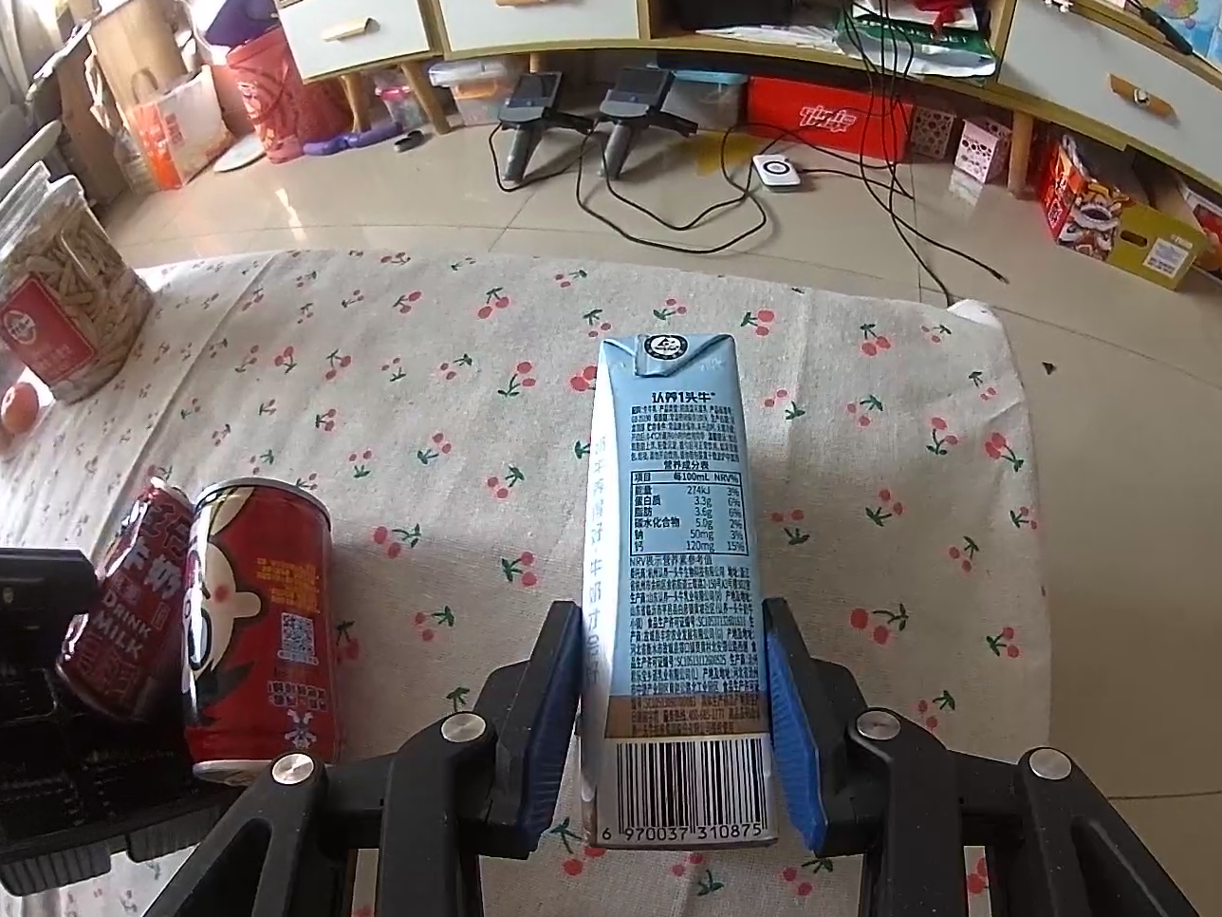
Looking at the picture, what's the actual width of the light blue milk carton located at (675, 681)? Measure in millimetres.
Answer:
The light blue milk carton located at (675, 681) measures 34 mm across.
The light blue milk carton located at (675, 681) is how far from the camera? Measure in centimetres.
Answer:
Measured from the camera, the light blue milk carton located at (675, 681) is 9.7 cm away.
